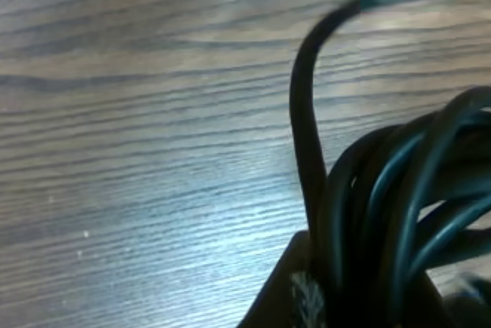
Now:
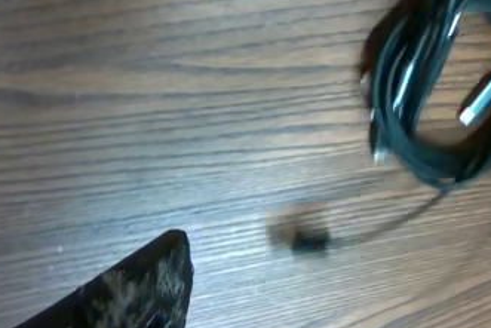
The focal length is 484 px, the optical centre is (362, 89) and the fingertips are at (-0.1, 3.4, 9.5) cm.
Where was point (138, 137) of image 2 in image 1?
[151, 118]
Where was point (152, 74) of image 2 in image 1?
[159, 53]
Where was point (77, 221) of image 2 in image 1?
[101, 206]
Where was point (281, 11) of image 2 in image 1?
out of view
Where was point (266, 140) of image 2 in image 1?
[283, 116]
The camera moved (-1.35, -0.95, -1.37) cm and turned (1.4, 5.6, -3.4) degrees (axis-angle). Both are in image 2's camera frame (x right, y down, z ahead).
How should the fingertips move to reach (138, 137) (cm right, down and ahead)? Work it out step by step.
Same point in image 1: (151, 118)
Lens distortion: small
With the camera's turn undone = (151, 118) rotated by (-1.4, -5.6, 3.4) degrees = (90, 117)
Shift in x = 90 − 138 = -48 px
Pixels from centre = 90 − 362 = -272 px
Depth = (focal length × move right − pixels from centre × move ahead) / shift = (484 × (-1.35) − (-272) × (-1.37)) / (-48) = (-653.4 − 372.64) / (-48) = -1026.04 / (-48) = 21.4 cm
Right of the camera = (x − centre x) × depth / focal length = (138 − 362) × 21.4 / 484 = -9.9 cm
Down from the camera = (y − centre y) × depth / focal length = (137 − 89) × 21.4 / 484 = 2.1 cm
From the fingertips = (right, down, depth) − fingertips = (-9.9, 2.1, 21.4) − (-0.1, 3.4, 9.5) = (-9.8, -1.3, 11.9) cm
Would the fingertips close on that exact spot? no
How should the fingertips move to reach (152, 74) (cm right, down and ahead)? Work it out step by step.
Same point in image 1: (159, 53)
Lens distortion: small
With the camera's turn undone = (159, 53) rotated by (-1.4, -5.6, 3.4) degrees = (104, 49)
Shift in x = 104 − 152 = -48 px
Pixels from centre = 104 − 362 = -258 px
Depth = (focal length × move right − pixels from centre × move ahead) / shift = (484 × (-1.35) − (-258) × (-1.37)) / (-48) = (-653.4 − 353.46) / (-48) = -1006.86 / (-48) = 21.0 cm
Right of the camera = (x − centre x) × depth / focal length = (152 − 362) × 21.0 / 484 = -9.1 cm
Down from the camera = (y − centre y) × depth / focal length = (74 − 89) × 21.0 / 484 = -0.7 cm
From the fingertips = (right, down, depth) − fingertips = (-9.1, -0.7, 21.0) − (-0.1, 3.4, 9.5) = (-9.0, -4.1, 11.5) cm
Would the fingertips close on that exact spot? no
